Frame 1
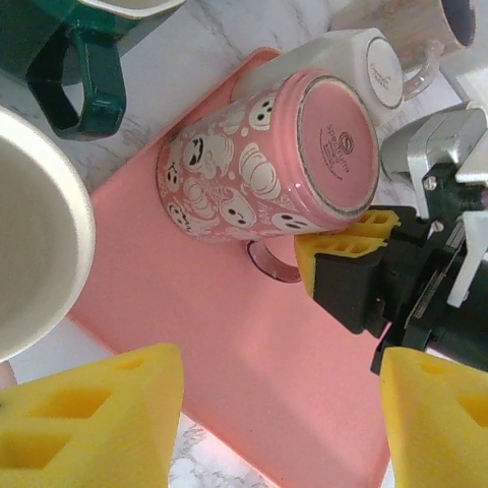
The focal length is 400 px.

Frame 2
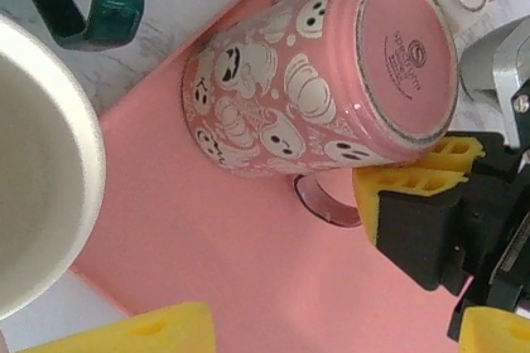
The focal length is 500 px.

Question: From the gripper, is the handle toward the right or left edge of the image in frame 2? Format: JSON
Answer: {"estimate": "left"}

